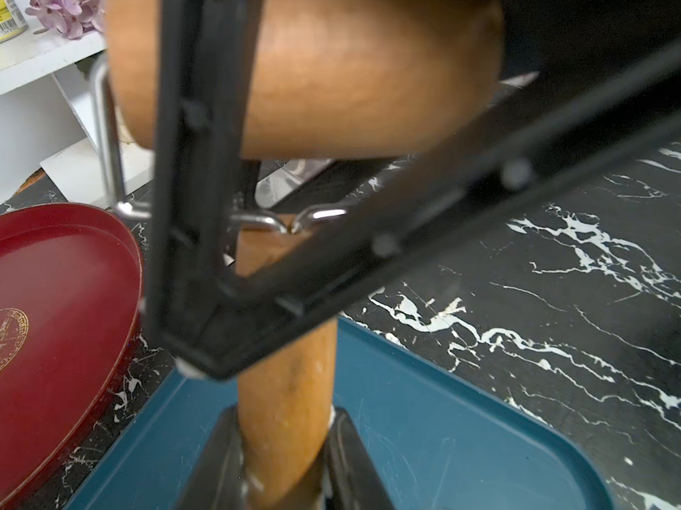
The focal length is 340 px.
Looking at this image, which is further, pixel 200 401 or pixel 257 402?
pixel 200 401

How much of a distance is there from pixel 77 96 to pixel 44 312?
0.233m

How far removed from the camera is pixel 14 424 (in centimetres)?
22.7

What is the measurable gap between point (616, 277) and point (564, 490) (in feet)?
0.566

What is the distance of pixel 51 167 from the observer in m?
0.392

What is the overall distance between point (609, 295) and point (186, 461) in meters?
0.339

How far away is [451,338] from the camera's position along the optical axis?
28.1 cm

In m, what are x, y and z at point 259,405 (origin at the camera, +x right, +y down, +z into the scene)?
(-0.018, 0.030, 0.073)

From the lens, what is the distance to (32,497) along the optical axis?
206 millimetres

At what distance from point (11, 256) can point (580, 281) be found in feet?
1.814

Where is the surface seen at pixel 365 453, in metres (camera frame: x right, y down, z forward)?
(0.005, 0.042, 0.081)

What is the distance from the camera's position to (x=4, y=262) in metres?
0.316

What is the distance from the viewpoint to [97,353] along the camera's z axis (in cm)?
26.2

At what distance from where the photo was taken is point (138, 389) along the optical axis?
0.818 ft

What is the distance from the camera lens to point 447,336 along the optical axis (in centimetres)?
28.2

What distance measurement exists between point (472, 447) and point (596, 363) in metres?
0.111

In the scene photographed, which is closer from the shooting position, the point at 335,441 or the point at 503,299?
the point at 335,441

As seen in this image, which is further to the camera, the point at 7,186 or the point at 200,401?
the point at 7,186

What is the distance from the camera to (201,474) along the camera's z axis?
0.063 metres

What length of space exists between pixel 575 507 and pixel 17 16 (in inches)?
23.58

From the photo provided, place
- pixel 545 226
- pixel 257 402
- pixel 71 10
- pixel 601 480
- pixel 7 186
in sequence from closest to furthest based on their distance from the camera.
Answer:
pixel 257 402 → pixel 601 480 → pixel 71 10 → pixel 545 226 → pixel 7 186

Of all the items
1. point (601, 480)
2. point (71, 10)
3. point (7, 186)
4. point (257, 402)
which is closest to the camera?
point (257, 402)

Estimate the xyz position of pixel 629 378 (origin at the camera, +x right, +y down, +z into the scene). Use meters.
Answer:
(0.191, 0.077, 0.269)
